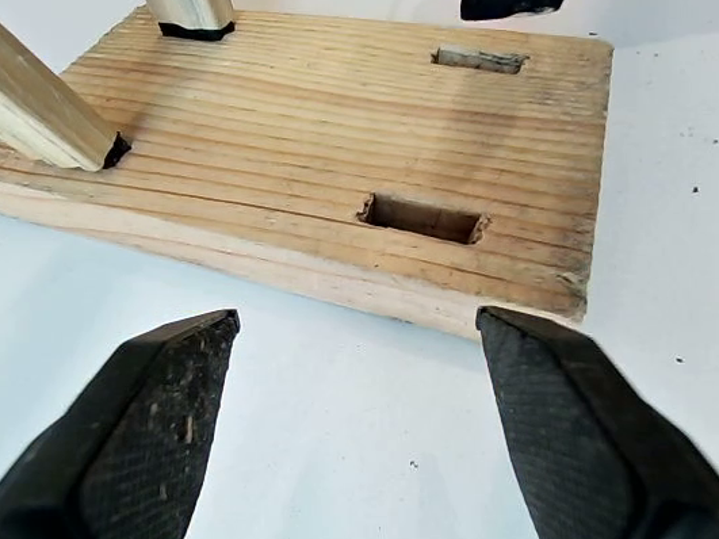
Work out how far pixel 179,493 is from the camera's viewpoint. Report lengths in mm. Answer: roughly 67mm
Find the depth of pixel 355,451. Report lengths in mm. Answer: roughly 124mm
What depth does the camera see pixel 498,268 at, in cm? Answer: roughly 12.5cm
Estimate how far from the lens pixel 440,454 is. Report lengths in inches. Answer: roughly 4.8in
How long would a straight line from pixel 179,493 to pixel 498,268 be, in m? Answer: roughly 0.100m
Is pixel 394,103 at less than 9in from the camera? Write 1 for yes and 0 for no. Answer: 1
